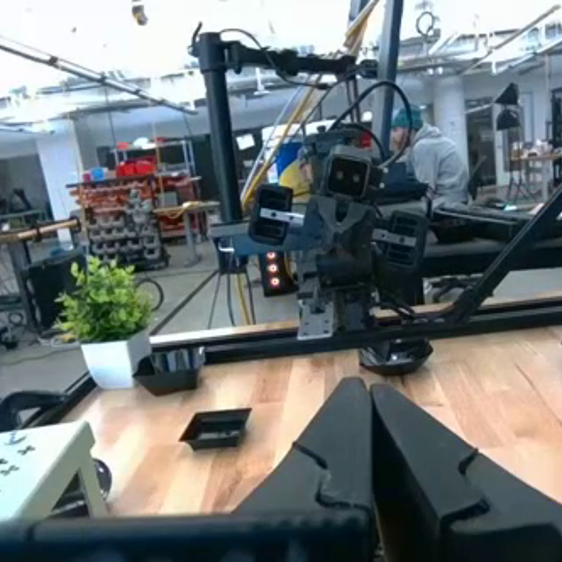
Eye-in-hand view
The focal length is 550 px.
### How far should the end effector advance along its axis to be level with the angular black plate at (215, 425)?
[A] 594 mm [B] 305 mm
[B]

### I need to center on the angular black plate at (215, 425). Shift left or right?
[A] left [B] right
[A]

### How much up or down, in end-effector terms, separates the jaws' aim from the angular black plate at (215, 425)?
[A] 195 mm down [B] 195 mm up
[A]

